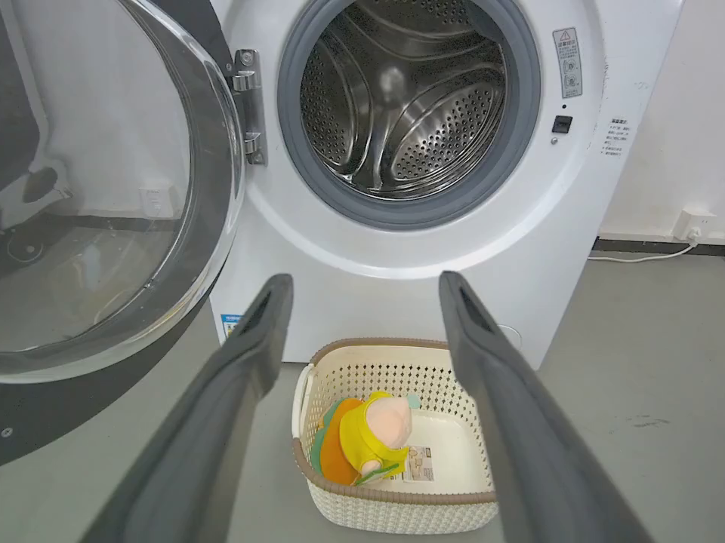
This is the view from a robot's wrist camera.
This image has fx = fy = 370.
Report the depth value at the surface at (317,192).
In camera coordinates, the surface at (317,192) has a depth of 21.1 inches.

Report the depth value at the surface at (682,31).
The camera depth at the surface at (682,31) is 31.9 inches.

What's the range from the camera to the surface at (388,480)?
The distance between the lens and the surface at (388,480) is 21.5 inches.

Work out whether the surface at (524,165) or the surface at (61,400) is the more distant one.
Comparing how far the surface at (524,165) and the surface at (61,400) are from the camera, the farther is the surface at (524,165).

Find the distance between the surface at (711,377) and the surface at (61,400).
Taking depth into account, the surface at (711,377) and the surface at (61,400) are 42.4 inches apart.

Is the surface at (711,377) nearer the camera than the surface at (205,233) is? (yes/no)
no

